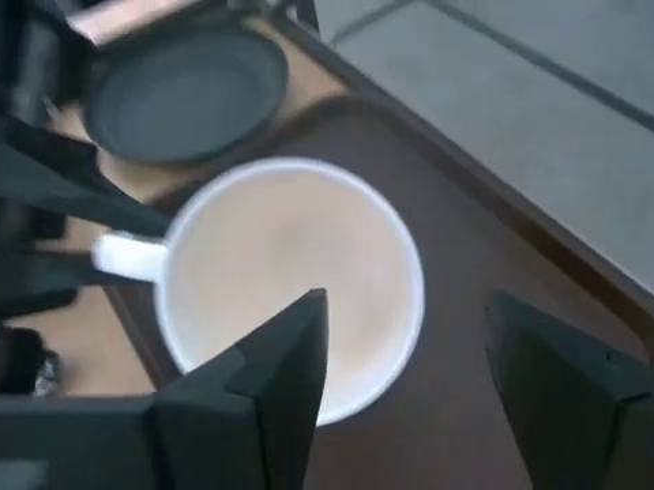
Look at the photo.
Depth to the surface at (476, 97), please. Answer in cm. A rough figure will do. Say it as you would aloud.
one hundred seventy-one centimetres
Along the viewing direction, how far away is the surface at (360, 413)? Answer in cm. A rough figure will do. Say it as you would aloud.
thirty-five centimetres
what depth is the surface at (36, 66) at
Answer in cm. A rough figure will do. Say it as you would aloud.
twenty-one centimetres
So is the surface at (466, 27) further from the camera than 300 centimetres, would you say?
no
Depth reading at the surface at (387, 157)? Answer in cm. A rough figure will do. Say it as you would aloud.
forty-eight centimetres
